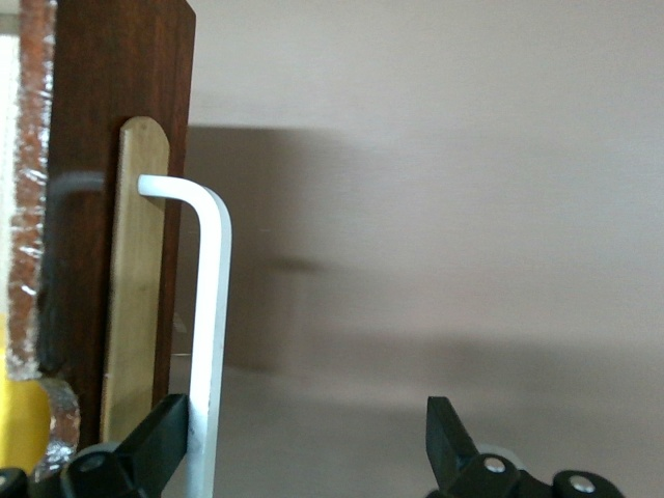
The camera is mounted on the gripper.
Question: Based on the wrist camera, what up or down move of the end effector aligns it with the handle at pixel (213, 312)? Give it in millimeters.
Answer: up 43 mm

Question: does the gripper need to shift left to line up with the block at pixel (22, 416)
Answer: yes

Question: Compute the lateral displacement of the handle at pixel (213, 312) from the center of the fingertips. Give it in millimeters.
Answer: left 33 mm

